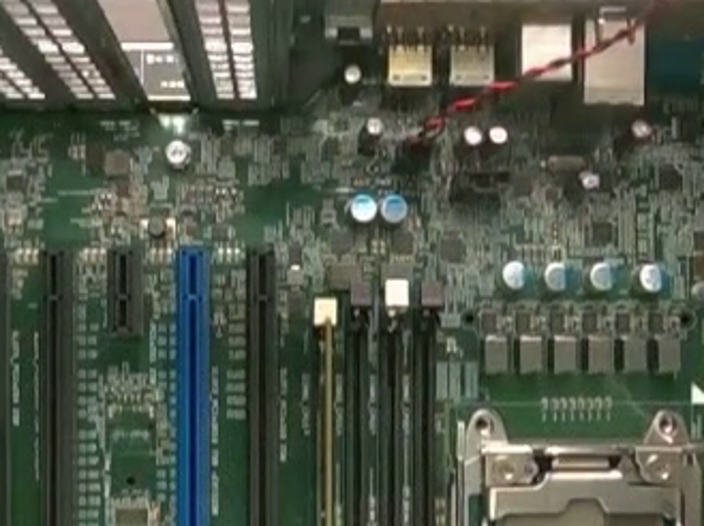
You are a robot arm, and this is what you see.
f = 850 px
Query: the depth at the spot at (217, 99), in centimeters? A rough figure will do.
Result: It's about 25 cm away.
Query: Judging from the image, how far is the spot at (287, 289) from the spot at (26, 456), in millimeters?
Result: Around 95 mm.
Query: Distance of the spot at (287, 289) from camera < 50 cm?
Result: yes
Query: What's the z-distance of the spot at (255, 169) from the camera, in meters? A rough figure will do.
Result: That's 0.26 m.
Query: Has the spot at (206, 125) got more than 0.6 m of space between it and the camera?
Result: no
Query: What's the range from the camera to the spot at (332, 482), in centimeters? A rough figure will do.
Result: That's 25 cm.
